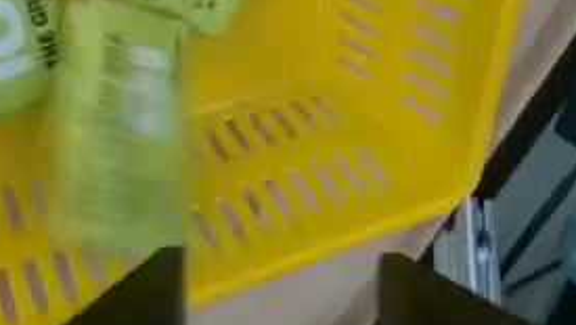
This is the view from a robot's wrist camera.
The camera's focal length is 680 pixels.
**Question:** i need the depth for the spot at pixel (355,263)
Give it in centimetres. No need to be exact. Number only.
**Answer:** 33

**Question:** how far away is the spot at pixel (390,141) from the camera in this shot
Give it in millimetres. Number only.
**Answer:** 254

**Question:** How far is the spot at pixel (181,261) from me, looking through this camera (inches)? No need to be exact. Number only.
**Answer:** 4

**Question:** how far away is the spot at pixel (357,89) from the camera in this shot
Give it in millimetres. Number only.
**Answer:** 264

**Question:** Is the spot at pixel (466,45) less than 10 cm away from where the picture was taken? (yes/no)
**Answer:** No.

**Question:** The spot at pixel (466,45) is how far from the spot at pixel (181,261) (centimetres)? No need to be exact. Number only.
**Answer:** 14

